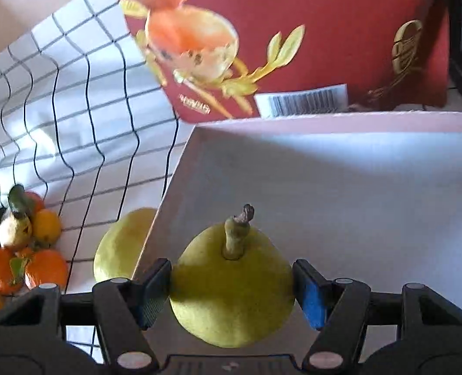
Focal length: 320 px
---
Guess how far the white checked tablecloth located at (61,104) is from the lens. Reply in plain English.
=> The picture puts the white checked tablecloth located at (61,104) at a depth of 33.3 cm.
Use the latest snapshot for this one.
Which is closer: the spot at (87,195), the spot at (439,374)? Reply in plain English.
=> Weighing the spot at (87,195) against the spot at (439,374) for camera distance, the nearer is the spot at (439,374).
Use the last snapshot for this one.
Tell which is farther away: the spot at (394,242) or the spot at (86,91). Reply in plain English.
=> Of the spot at (394,242) and the spot at (86,91), the more remote from the camera is the spot at (86,91).
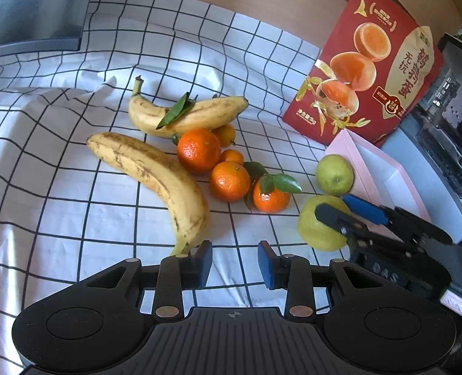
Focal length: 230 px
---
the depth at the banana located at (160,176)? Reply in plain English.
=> From the lens, the banana located at (160,176) is about 19.5 cm away.
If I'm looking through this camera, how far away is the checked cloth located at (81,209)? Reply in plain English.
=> The range from the camera to the checked cloth located at (81,209) is 17.4 cm.
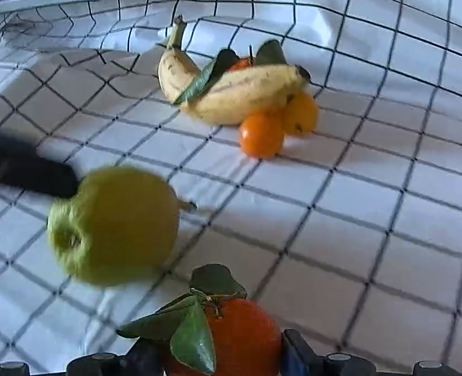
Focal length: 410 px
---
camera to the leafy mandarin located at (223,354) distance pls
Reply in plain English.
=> The range from the camera to the leafy mandarin located at (223,354) is 11.0 cm.
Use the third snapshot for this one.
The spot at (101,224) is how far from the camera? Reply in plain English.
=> The spot at (101,224) has a depth from the camera of 17.2 cm.
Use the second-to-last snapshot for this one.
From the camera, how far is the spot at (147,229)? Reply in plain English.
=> The spot at (147,229) is at a depth of 19.0 cm.
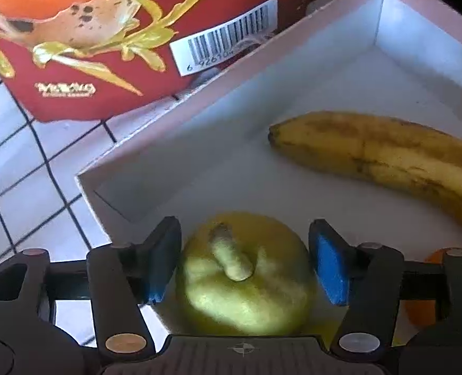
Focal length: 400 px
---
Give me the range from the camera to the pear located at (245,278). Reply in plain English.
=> The estimated depth of the pear located at (245,278) from the camera is 11.7 cm.
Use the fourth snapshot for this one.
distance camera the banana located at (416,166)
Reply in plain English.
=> From where the picture was taken, the banana located at (416,166) is about 17.1 cm away.
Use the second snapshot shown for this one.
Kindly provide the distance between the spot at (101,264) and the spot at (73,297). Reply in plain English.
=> The segment joining the spot at (101,264) and the spot at (73,297) has a length of 11.1 cm.
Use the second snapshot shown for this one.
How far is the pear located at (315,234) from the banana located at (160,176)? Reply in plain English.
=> The Euclidean distance from the pear located at (315,234) to the banana located at (160,176) measures 15.9 cm.
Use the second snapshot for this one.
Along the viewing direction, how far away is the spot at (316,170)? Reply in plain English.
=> The range from the camera to the spot at (316,170) is 31.5 cm.
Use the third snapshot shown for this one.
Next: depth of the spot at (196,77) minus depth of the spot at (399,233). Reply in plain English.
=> Along the depth axis, the spot at (196,77) lies beyond the spot at (399,233) by 8.8 cm.
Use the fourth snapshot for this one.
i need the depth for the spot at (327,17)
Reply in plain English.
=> The distance from the camera to the spot at (327,17) is 17.8 cm.
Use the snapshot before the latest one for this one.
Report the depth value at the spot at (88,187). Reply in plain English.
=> The camera is separated from the spot at (88,187) by 17.5 cm.
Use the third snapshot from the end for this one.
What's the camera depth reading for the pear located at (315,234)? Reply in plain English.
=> Seen from the camera, the pear located at (315,234) lies at a depth of 21.5 cm.
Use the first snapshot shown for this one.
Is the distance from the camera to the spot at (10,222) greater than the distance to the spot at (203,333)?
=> Yes.
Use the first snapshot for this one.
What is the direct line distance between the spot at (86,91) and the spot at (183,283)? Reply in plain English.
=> Between the spot at (86,91) and the spot at (183,283), the distance is 29.5 cm.
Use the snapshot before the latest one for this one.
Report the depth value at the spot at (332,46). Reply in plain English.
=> The distance between the lens and the spot at (332,46) is 33.9 cm.
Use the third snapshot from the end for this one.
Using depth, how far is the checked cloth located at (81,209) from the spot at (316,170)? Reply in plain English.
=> The spot at (316,170) lies at a distance from the checked cloth located at (81,209) of about 29.9 cm.
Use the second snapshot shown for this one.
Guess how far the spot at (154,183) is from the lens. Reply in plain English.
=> The range from the camera to the spot at (154,183) is 19.8 cm.
